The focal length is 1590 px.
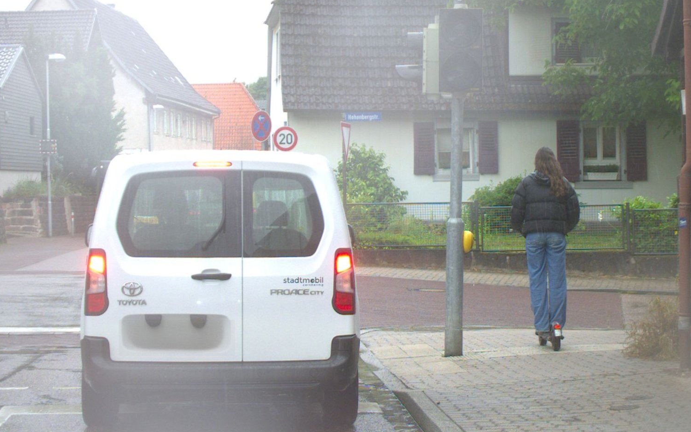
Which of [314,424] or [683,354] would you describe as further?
[683,354]

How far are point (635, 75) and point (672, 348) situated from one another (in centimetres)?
2276

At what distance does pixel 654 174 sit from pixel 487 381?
2705 centimetres

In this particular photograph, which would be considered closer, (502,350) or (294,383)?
(294,383)

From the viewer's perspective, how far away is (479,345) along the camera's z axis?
15.9 metres

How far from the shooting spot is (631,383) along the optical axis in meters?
11.7

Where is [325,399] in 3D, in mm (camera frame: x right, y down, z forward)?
(-125, 1151, 10028)

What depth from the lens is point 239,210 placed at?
383 inches

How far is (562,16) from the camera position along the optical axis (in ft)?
128

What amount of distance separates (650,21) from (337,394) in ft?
73.6

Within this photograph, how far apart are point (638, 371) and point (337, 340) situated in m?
3.59

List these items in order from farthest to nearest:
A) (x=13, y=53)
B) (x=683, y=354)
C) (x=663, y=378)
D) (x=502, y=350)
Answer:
(x=13, y=53)
(x=502, y=350)
(x=683, y=354)
(x=663, y=378)

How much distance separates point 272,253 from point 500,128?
29198 mm

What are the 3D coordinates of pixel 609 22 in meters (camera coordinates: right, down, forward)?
(5.32, -3.87, 32.16)

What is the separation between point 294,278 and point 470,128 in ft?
96.3

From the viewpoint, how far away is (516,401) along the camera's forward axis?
426 inches

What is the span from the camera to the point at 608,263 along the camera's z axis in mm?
28012

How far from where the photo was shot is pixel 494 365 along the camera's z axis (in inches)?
554

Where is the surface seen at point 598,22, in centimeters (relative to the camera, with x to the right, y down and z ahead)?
(501, -381, 3158)

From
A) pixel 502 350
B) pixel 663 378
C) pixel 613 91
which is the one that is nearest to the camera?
pixel 663 378

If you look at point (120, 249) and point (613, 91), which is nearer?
point (120, 249)

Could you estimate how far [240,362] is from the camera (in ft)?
31.9

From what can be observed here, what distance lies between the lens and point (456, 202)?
127 ft
